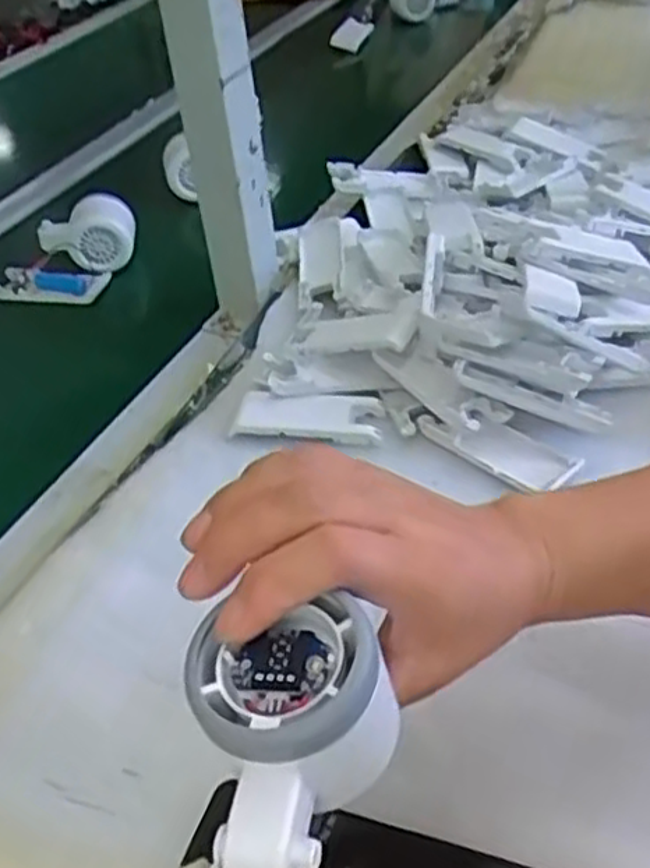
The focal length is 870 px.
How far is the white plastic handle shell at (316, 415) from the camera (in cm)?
59.0
